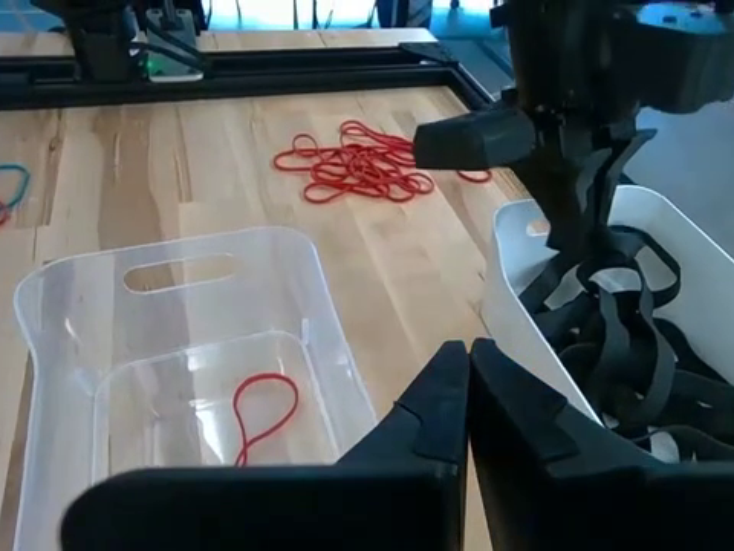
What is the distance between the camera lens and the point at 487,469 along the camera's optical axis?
8.1cm

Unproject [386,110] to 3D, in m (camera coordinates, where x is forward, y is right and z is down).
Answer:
(0.551, 0.023, -0.182)

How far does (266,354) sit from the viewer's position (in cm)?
32.0

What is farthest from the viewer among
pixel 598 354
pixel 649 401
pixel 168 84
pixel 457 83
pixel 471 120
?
pixel 457 83

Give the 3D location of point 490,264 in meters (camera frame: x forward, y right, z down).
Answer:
(0.310, 0.079, -0.007)

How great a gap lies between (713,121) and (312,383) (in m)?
3.162

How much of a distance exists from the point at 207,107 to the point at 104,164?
126 millimetres

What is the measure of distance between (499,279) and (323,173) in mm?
222

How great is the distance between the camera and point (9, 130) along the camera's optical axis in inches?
18.86

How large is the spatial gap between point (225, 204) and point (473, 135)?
0.892 feet

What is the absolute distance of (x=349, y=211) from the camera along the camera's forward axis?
42.4cm

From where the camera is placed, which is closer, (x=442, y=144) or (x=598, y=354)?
(x=442, y=144)

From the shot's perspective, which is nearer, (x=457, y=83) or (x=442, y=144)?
(x=442, y=144)

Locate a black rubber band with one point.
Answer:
(598, 279)

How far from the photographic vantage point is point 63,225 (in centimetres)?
39.5

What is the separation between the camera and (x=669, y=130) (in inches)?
97.04

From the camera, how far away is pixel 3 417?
0.287 m

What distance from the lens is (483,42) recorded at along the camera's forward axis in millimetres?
3223
